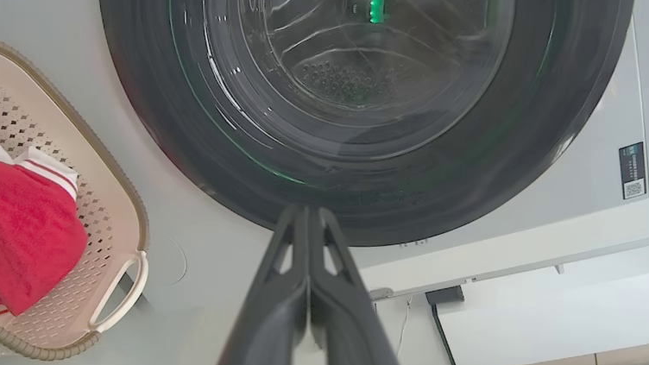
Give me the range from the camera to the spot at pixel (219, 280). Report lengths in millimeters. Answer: 536mm
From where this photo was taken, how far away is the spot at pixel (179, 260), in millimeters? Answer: 527mm
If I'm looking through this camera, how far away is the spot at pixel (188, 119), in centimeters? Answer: 39.8cm
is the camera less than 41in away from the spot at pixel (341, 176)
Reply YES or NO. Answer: YES
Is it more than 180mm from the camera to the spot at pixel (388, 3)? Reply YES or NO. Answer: YES
